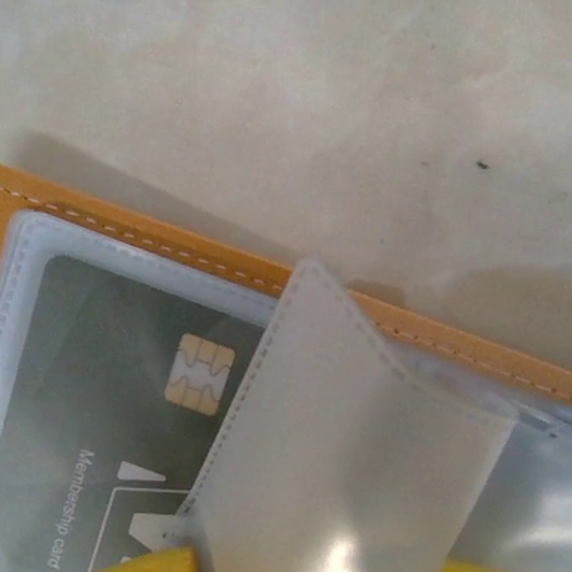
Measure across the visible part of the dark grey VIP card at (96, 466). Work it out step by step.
Actual span ~ 3.1 cm
Edge pixels: (2, 432), (183, 497)
Apparent span = sqrt((183 - 2)**2 + (497 - 432)**2) = 192 px
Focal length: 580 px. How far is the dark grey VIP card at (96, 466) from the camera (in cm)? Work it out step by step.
Depth = focal length * actual span / apparent span = 580 * 3.1 / 192 = 9.4 cm
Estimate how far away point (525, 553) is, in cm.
8.4
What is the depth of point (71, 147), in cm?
9.5
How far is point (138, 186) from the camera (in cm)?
9.4
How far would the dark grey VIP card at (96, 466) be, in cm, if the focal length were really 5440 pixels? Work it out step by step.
Depth = focal length * actual span / apparent span = 5440 * 3.1 / 192 = 87.8 cm
